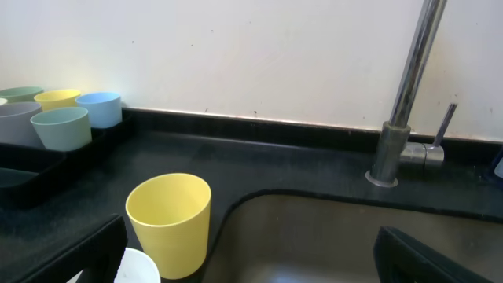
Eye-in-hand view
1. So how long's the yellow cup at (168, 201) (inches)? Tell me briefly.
close to 4.0 inches
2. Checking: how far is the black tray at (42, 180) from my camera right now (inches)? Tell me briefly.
It's roughly 13.7 inches from the lens.
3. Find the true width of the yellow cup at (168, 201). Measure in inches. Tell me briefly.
About 2.7 inches across.
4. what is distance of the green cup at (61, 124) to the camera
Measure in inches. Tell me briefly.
15.2 inches from the camera.
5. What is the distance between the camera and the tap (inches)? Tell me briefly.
15.0 inches, roughly.
